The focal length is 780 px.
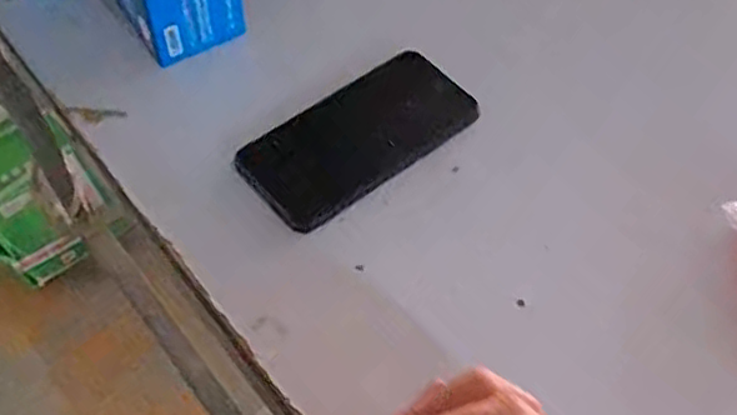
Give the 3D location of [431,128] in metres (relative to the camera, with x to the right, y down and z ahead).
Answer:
(0.043, -0.053, 0.524)

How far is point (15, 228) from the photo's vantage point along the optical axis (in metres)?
1.257

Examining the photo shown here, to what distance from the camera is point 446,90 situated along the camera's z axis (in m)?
0.539

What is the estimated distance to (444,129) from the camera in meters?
0.525

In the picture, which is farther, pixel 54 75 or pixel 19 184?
pixel 19 184

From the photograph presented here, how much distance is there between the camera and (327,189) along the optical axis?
498mm

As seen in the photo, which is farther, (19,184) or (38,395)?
(19,184)

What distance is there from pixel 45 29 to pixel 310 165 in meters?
0.282

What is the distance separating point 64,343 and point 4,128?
0.383 m

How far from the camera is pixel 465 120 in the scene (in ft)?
1.746

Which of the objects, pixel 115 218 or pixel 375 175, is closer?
pixel 375 175

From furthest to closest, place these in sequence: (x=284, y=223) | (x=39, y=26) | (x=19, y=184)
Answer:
(x=19, y=184)
(x=39, y=26)
(x=284, y=223)

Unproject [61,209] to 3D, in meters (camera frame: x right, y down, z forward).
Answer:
(-0.473, 0.003, 1.197)

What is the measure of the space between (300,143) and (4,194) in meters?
0.945

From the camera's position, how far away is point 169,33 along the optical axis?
55.0 centimetres

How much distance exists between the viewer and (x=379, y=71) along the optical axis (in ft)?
1.837

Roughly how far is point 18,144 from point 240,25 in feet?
2.954

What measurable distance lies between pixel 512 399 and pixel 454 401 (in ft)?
0.089

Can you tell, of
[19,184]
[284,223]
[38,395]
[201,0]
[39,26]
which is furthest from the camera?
[19,184]

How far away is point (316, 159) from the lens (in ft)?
1.675

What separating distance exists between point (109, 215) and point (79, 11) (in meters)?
0.648

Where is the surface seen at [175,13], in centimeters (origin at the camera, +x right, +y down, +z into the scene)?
(-13.4, -13.5, 54.0)

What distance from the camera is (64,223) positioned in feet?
4.042
